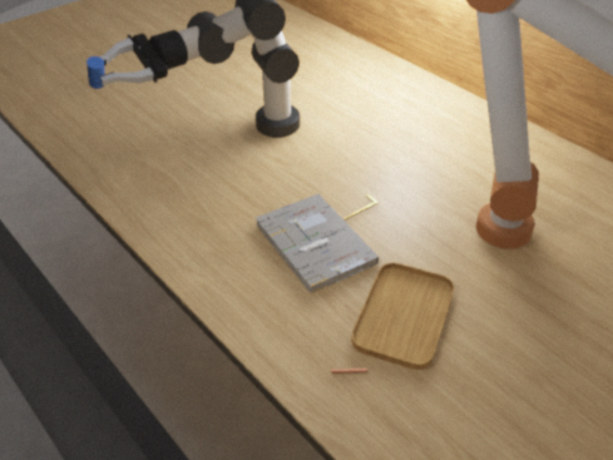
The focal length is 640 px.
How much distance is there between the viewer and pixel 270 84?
1381 mm

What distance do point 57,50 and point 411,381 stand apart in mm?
1361

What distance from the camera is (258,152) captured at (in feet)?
4.622

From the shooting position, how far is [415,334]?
40.62 inches

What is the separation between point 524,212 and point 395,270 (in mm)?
246

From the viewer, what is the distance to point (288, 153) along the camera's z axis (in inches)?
55.30

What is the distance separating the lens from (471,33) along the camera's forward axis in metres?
1.506

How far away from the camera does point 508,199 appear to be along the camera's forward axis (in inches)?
43.87

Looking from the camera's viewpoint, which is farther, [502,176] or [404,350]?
[502,176]

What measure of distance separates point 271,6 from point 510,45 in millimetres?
496

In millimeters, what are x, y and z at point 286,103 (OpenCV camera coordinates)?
(-44, -279, 1420)

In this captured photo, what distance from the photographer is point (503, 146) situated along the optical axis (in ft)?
3.493

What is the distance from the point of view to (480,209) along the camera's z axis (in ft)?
3.975

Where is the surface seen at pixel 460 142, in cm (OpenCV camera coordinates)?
(34.4, -19.5, 143.3)

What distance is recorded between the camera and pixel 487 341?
1.024 m

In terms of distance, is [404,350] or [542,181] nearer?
[404,350]

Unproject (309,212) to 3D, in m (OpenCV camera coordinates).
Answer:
(0.005, -0.034, 1.231)

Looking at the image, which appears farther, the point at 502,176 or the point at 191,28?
the point at 191,28

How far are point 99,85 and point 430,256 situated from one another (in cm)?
70.6

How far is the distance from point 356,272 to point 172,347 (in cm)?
112.0

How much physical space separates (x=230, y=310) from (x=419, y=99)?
780mm

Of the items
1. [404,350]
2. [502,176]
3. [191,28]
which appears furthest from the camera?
[191,28]

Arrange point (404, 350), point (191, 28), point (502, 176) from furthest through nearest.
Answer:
point (191, 28) → point (502, 176) → point (404, 350)
